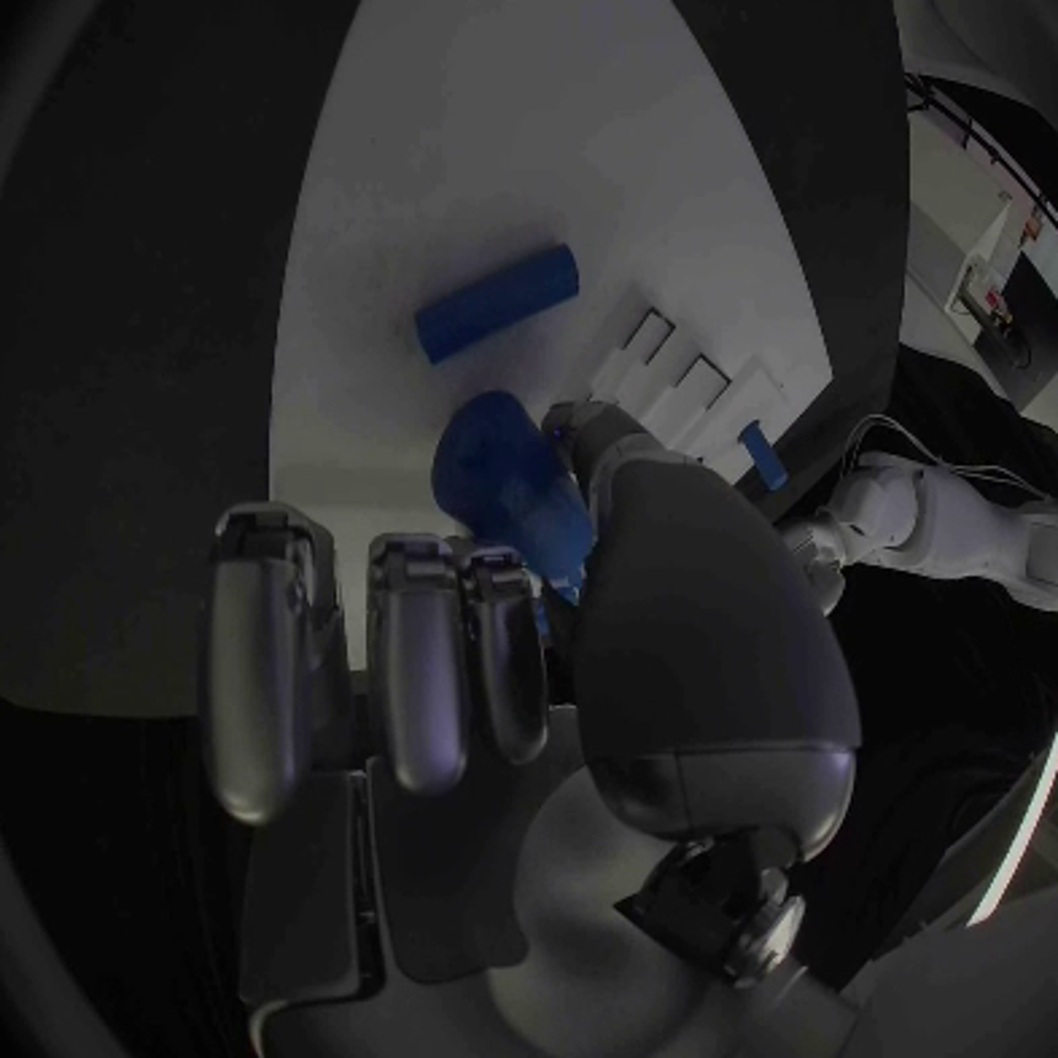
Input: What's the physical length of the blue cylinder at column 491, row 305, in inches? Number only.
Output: 2
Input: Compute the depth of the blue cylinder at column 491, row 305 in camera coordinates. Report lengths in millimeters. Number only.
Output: 102
